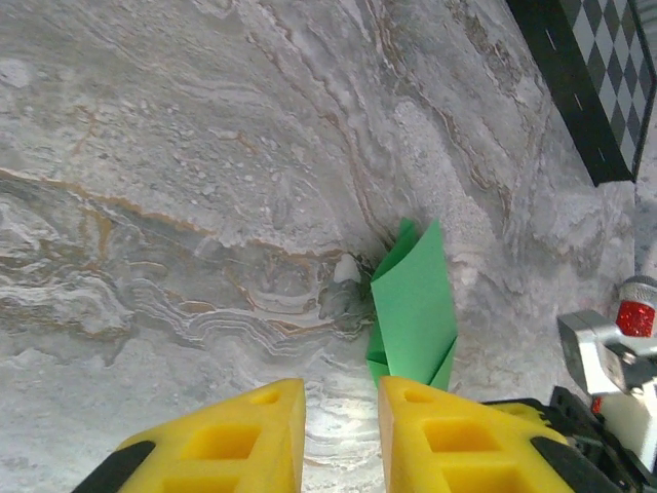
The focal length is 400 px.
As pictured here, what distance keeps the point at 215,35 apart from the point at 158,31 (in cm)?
2.7

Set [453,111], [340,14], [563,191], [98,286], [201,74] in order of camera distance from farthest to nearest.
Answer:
1. [563,191]
2. [453,111]
3. [340,14]
4. [201,74]
5. [98,286]

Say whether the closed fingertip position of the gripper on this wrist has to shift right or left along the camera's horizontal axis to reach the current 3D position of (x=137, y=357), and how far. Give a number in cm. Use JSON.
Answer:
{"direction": "left", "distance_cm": 8.6}

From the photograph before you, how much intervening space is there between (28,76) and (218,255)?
0.101 m

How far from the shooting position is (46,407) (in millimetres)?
152

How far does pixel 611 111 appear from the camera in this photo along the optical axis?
1.419 ft

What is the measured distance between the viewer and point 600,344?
22.3 cm

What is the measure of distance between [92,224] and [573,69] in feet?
1.445

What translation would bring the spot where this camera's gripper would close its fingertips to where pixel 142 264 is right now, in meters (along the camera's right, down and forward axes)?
(-0.084, -0.027, 0.081)

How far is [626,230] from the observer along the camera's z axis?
1.940 ft

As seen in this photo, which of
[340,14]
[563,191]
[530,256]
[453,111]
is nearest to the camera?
[340,14]

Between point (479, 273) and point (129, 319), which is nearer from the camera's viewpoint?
point (129, 319)

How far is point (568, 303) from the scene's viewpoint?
457 millimetres

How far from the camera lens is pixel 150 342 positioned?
17.6 centimetres

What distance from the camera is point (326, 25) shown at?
0.238 meters

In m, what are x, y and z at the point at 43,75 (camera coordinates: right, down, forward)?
(-0.111, -0.066, 0.152)

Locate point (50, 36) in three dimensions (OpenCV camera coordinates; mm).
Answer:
(-109, -81, 153)

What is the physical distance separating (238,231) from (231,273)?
0.070 feet

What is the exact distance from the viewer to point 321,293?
23.6cm

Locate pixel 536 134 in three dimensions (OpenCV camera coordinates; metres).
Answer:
(0.207, -0.115, 0.407)

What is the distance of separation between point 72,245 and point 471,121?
29.9cm

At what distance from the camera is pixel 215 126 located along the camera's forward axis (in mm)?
195

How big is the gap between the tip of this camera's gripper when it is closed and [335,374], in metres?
0.155

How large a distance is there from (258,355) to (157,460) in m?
0.153

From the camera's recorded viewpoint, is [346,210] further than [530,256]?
No

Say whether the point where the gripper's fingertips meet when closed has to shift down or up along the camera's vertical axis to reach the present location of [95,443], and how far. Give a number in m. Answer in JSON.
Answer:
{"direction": "down", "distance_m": 0.045}

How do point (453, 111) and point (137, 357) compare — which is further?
point (453, 111)
